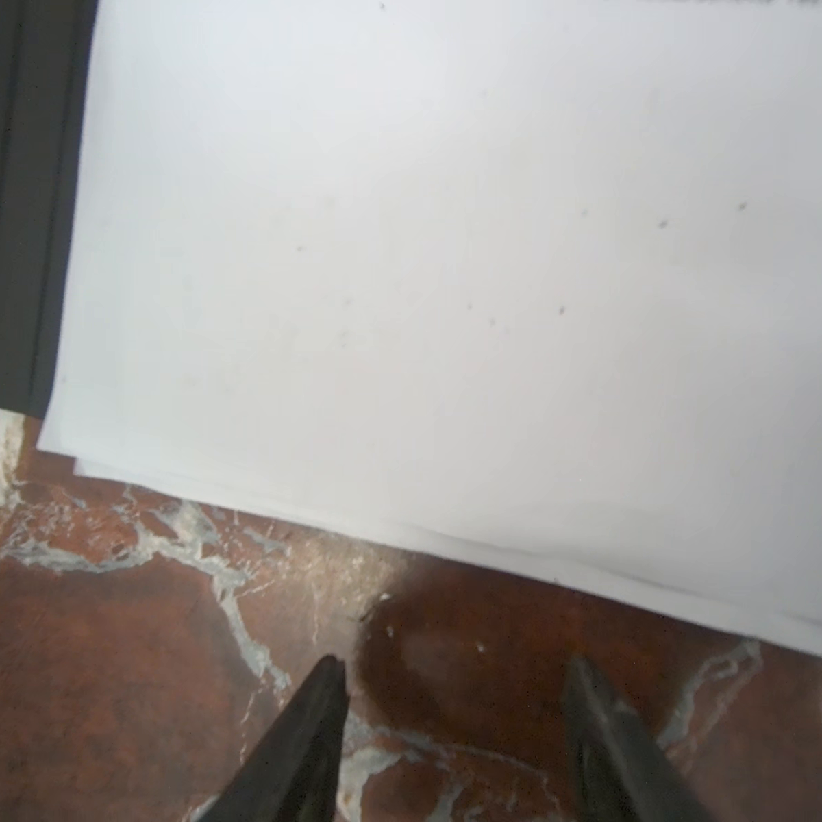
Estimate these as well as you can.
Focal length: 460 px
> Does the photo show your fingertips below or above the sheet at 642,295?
below
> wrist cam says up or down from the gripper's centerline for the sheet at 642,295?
up
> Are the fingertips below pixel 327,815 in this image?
no
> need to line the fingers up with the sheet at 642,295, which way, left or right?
right
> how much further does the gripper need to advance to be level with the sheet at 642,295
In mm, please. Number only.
28
